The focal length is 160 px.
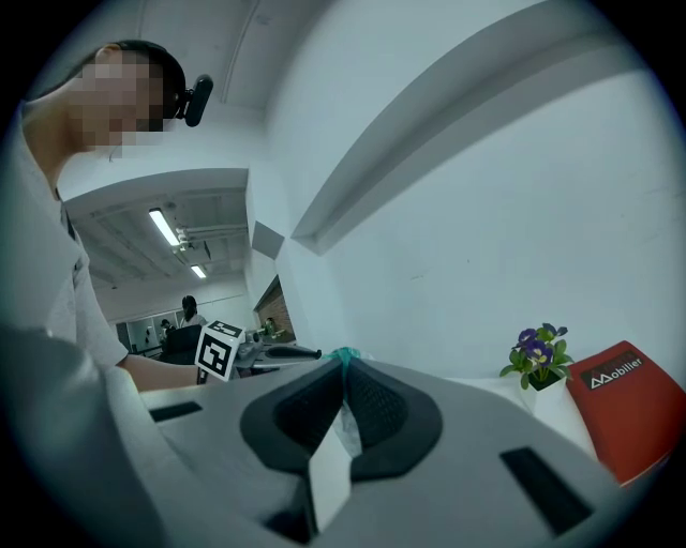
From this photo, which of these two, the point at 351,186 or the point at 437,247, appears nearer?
the point at 437,247

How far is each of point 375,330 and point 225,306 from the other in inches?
243.05

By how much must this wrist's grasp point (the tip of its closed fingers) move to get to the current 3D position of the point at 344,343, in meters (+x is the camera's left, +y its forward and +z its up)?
(-0.003, 0.848, -0.355)

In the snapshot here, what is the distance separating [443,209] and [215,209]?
3.512m

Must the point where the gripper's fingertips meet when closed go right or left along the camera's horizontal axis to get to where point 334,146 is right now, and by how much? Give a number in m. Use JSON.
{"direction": "left", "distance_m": 0.030}

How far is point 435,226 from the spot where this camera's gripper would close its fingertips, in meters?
0.481

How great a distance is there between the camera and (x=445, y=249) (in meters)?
0.432

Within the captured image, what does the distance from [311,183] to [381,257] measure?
1.466 feet

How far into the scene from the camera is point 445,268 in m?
0.441

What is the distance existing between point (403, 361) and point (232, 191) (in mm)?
3211

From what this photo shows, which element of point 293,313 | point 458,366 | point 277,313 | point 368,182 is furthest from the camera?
point 277,313

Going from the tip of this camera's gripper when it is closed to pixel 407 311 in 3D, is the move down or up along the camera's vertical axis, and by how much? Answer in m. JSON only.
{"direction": "down", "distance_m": 0.078}

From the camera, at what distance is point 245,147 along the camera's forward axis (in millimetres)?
1008

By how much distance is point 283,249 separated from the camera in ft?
3.297

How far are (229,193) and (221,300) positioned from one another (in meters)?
4.303

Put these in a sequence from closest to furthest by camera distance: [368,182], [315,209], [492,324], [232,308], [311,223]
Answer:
[492,324], [368,182], [315,209], [311,223], [232,308]

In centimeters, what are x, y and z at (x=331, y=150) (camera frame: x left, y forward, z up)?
(5.0, 50.5, 46.4)

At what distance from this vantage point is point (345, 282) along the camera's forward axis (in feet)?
2.786

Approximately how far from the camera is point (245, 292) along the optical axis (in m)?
5.431

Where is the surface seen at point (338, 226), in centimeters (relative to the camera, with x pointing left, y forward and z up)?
(3.7, 81.3, 26.0)

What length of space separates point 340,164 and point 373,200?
0.191 m

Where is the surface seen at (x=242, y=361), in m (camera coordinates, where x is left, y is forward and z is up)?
(0.155, 0.206, -0.128)

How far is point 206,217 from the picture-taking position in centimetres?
249.2

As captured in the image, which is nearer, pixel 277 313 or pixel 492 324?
pixel 492 324

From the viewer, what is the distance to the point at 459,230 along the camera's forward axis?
38.9 cm

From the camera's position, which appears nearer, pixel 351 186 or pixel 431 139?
pixel 431 139

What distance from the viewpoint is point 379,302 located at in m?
0.679
